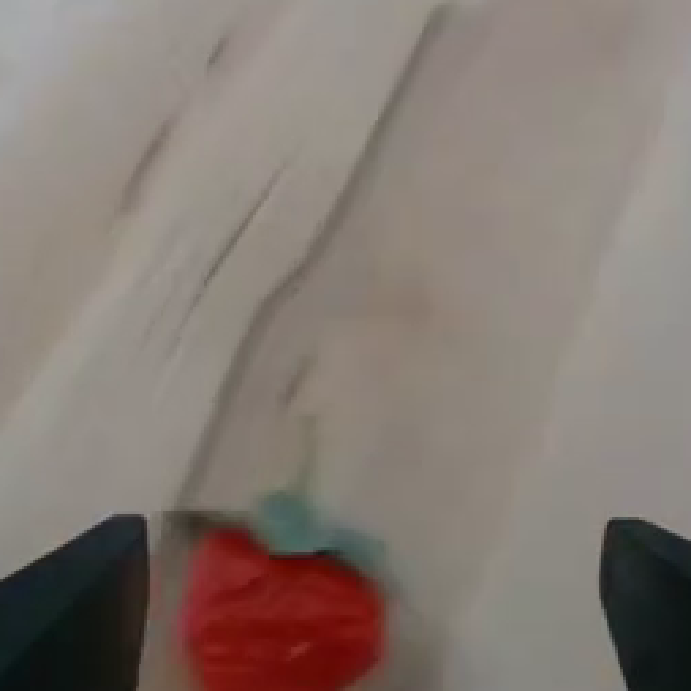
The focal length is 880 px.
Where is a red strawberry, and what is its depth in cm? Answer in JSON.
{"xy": [281, 613], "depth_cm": 12.8}
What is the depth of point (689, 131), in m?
0.203
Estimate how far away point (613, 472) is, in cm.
16.7
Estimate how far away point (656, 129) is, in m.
0.202
